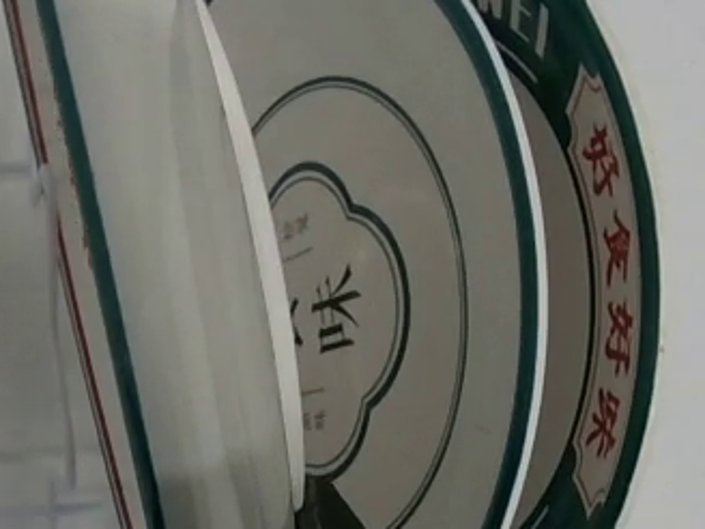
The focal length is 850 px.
* **the spot at pixel 353,207 depth estimate (inches):** 7.6
* **far object the spot at pixel 624,420 vs the spot at pixel 413,469:** spot at pixel 413,469
* **foreground pick, the spot at pixel 456,362 vs the spot at pixel 319,173:** spot at pixel 456,362
* **camera range gap the spot at pixel 63,411 over the spot at pixel 639,173 (inches):** 5.2
* **point-to-point distance the spot at pixel 639,173–the spot at pixel 63,411 (inches):** 8.2
